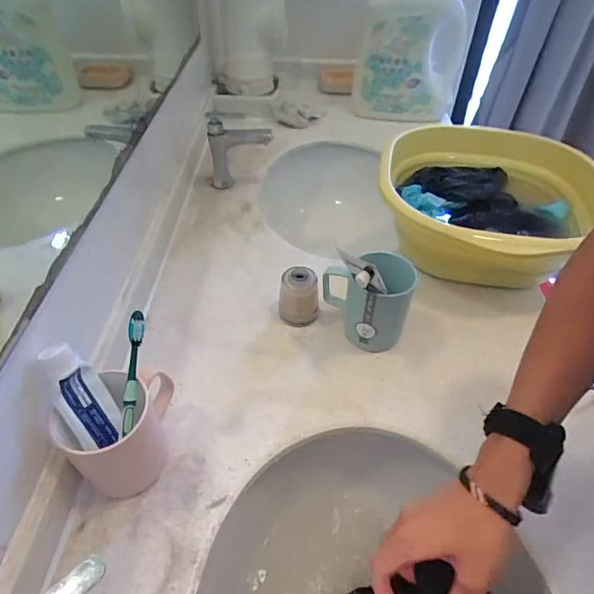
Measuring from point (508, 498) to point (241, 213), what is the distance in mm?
605

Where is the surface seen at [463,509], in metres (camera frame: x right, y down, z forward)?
(0.128, 0.163, 0.342)

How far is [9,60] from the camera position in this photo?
103.3 cm

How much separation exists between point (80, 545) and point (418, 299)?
48.6 centimetres

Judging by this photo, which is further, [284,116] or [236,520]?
[284,116]

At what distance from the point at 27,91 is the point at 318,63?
760mm

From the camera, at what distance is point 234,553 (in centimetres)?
50.8

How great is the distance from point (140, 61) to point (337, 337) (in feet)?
3.910

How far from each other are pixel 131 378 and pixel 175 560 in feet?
0.560

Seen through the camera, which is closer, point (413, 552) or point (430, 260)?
point (413, 552)

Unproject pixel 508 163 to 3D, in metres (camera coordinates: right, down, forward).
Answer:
(0.371, -0.235, 0.781)

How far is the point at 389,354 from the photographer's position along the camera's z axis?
57.1 centimetres

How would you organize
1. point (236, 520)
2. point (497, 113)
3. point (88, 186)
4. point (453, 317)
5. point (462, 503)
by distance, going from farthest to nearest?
1. point (497, 113)
2. point (88, 186)
3. point (453, 317)
4. point (236, 520)
5. point (462, 503)

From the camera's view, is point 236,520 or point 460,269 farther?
point 460,269

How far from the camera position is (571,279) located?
1.228 ft

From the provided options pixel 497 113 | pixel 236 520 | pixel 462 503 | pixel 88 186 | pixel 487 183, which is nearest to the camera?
pixel 462 503

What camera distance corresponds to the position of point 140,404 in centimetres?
41.8

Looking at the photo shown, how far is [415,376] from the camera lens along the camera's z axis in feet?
1.799

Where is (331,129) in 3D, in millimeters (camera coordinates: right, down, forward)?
(82, -403, 1069)

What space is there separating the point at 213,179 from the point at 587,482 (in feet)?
2.417

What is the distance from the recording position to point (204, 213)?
792mm

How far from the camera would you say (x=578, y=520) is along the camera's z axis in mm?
435

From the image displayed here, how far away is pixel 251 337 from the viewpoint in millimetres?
595
